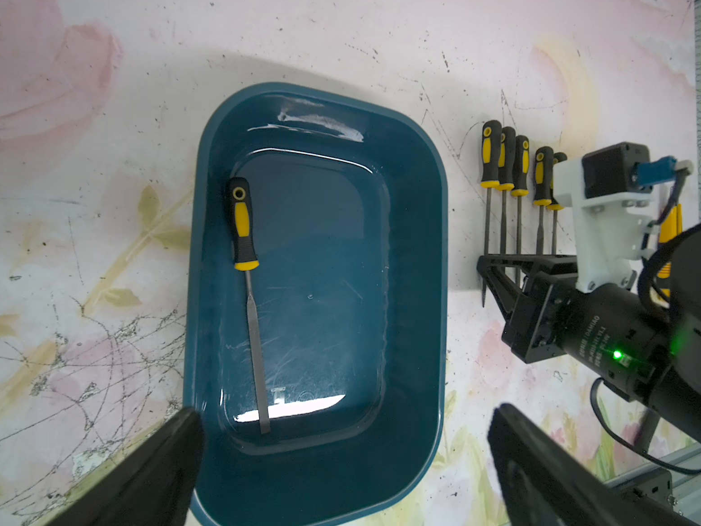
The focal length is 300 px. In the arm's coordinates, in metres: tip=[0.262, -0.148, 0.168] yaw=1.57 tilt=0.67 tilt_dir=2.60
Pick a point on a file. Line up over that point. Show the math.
File: at (248, 288)
Going straight down, the gripper lands at: (273, 338)
Offset right in the image ≈ -0.020 m
Offset up in the image ≈ 0.036 m
Image right, in the arm's axes = (cos(yaw), sin(yaw)) = (cos(1.57), sin(1.57)) = (0.001, 1.000)
Image up, in the arm's axes = (-sin(yaw), cos(yaw)) = (-1.000, 0.001)
Move = offset right × image right + offset up × image up = -0.020 × (0.001, 1.000) + 0.036 × (-1.000, 0.001) = (-0.036, -0.020) m
New position = tip + move = (0.262, -0.148) + (-0.036, -0.020) = (0.226, -0.168) m
Length of the move = √((-0.036)² + (-0.020)²) = 0.041 m
Lined up before moving (within 0.02 m)? 0.041 ≥ 0.02, so no
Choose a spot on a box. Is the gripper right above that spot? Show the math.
Box: at (417, 268)
Going straight down, the gripper lands at: (273, 338)
Offset right in the image ≈ 0.105 m
Offset up in the image ≈ 0.050 m
Image right, in the arm's axes = (cos(yaw), sin(yaw)) = (cos(1.57), sin(1.57)) = (0.001, 1.000)
Image up, in the arm's axes = (-sin(yaw), cos(yaw)) = (-1.000, 0.001)
Move = offset right × image right + offset up × image up = 0.105 × (0.001, 1.000) + 0.050 × (-1.000, 0.001) = (-0.050, 0.105) m
New position = tip + move = (0.262, -0.148) + (-0.050, 0.105) = (0.212, -0.043) m
Length of the move = √((-0.050)² + 0.105²) = 0.116 m
Lined up (within 0.02 m)? 0.116 ≥ 0.02, so no
